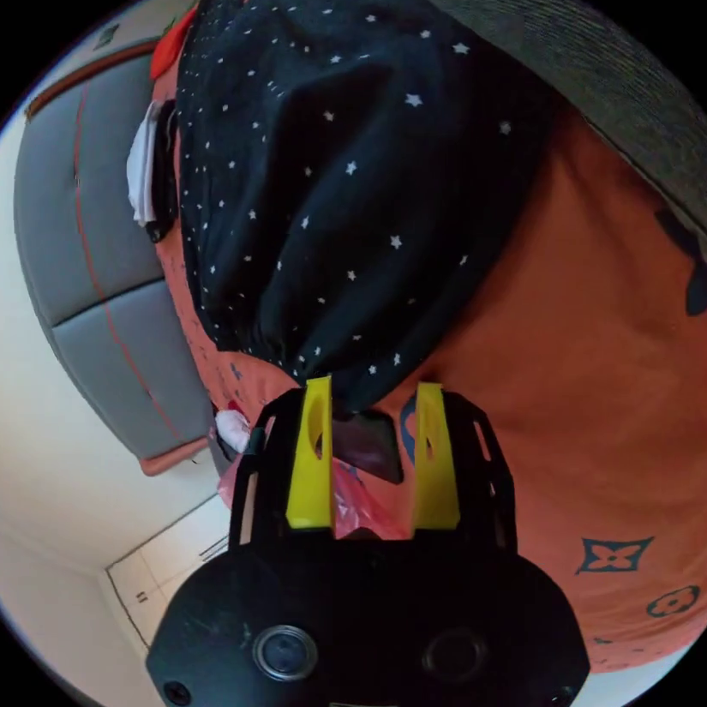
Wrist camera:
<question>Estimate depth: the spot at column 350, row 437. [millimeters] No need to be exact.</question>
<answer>229</answer>
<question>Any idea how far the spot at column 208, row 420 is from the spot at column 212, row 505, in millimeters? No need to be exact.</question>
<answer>1191</answer>
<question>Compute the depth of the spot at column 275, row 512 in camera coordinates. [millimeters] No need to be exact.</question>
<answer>60</answer>
